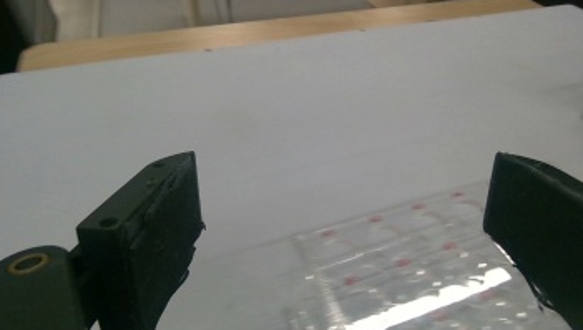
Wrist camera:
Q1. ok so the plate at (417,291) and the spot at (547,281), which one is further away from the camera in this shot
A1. The plate at (417,291)

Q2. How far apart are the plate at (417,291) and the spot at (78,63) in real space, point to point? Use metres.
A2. About 0.419 metres

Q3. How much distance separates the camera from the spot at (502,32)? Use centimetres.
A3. About 48.9 centimetres

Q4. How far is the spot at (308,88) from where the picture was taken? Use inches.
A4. About 14.4 inches

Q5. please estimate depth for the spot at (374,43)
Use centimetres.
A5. About 44.2 centimetres

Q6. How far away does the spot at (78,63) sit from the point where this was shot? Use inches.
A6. About 16.3 inches

